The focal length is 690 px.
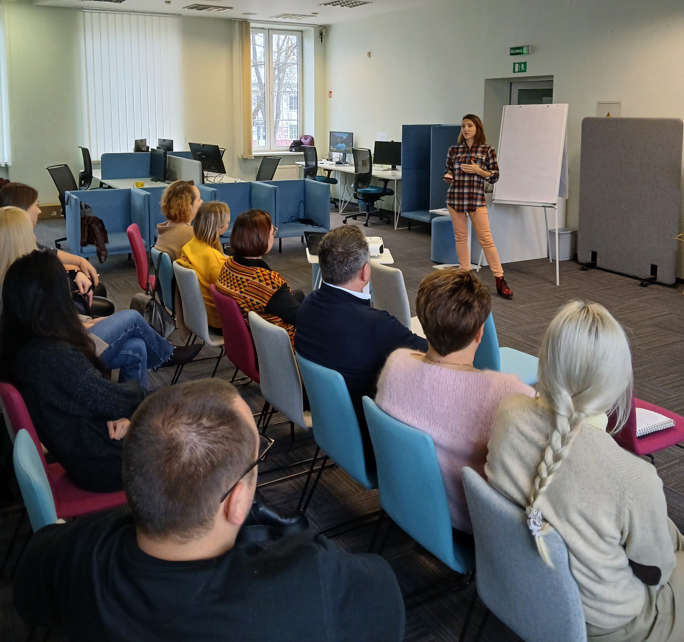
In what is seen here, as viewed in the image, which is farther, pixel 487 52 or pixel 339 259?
pixel 487 52

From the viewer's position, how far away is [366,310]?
90.1 inches

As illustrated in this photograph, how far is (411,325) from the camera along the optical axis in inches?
126

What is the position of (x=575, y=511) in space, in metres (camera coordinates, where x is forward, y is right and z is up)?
(1.38, 0.47, -0.38)

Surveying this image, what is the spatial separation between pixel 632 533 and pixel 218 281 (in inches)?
90.2

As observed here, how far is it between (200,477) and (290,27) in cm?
1166

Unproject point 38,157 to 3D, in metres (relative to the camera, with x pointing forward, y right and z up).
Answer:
(10.08, -4.46, 2.40)

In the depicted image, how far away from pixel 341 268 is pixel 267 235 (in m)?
0.81

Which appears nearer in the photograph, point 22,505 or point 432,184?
point 22,505

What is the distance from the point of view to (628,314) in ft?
17.8

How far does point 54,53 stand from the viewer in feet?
32.2

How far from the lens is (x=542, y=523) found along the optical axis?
1.37m

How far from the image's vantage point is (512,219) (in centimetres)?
713

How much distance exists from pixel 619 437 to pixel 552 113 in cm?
509

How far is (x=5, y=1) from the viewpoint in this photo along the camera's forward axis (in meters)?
9.33

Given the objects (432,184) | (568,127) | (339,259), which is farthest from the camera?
(432,184)

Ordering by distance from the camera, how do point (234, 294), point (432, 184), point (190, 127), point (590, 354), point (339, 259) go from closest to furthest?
point (590, 354)
point (339, 259)
point (234, 294)
point (432, 184)
point (190, 127)

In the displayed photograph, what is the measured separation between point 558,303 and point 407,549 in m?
3.81

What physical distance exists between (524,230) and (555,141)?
107cm

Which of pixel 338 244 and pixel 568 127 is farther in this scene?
pixel 568 127

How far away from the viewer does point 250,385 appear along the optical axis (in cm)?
404

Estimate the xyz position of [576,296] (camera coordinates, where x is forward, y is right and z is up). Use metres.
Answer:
(5.98, 2.04, 0.21)

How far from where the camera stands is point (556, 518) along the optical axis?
4.59ft
